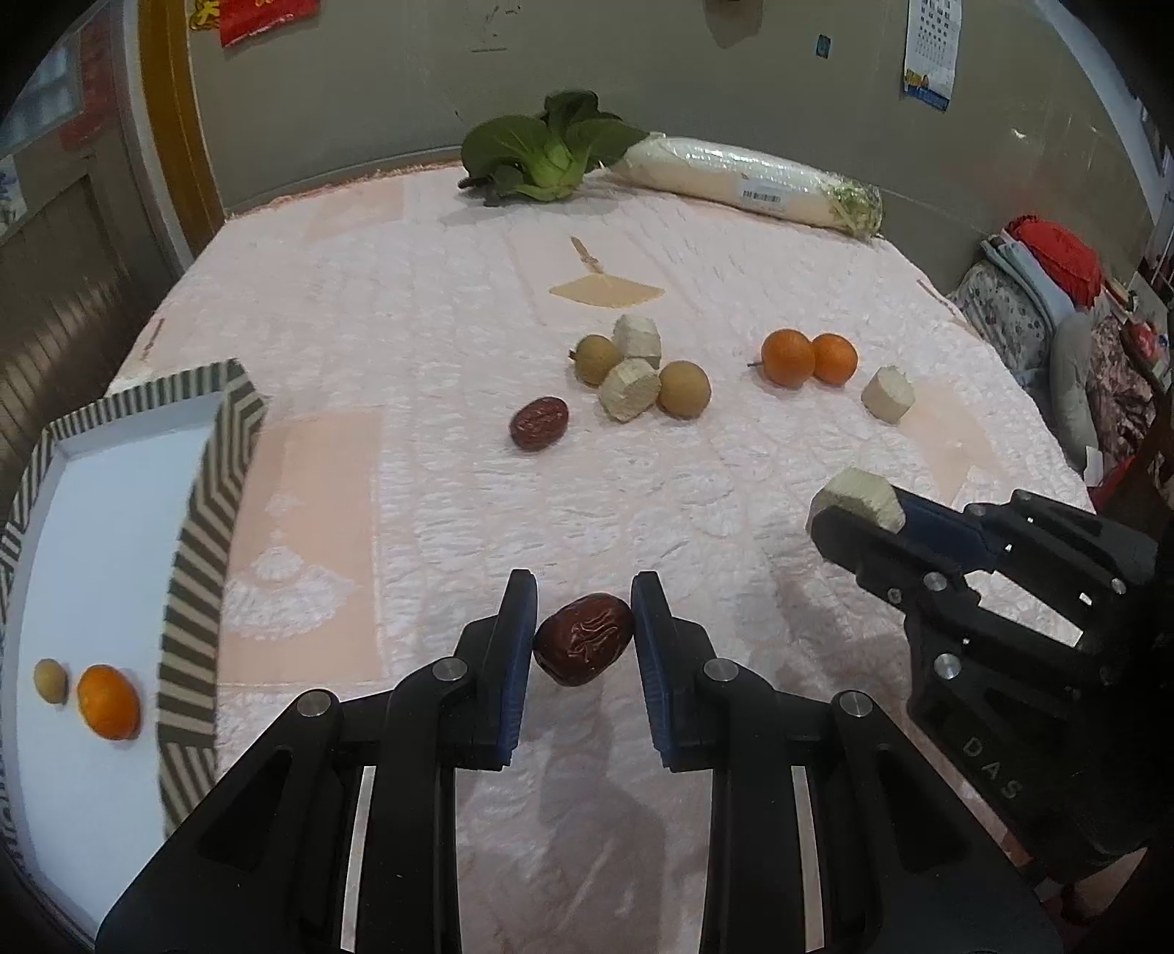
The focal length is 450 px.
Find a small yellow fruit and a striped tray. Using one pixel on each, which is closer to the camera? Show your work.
Small yellow fruit: pixel (687, 392), depth ≈ 20.8 cm
Striped tray: pixel (213, 422), depth ≈ 15.3 cm
Comparison: 15.3 < 20.8
Closer to the camera: striped tray
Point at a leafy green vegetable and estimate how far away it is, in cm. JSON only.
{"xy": [540, 157], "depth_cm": 33.0}
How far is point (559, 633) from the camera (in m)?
0.106
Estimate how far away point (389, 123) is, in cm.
47.5
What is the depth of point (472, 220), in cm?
34.1
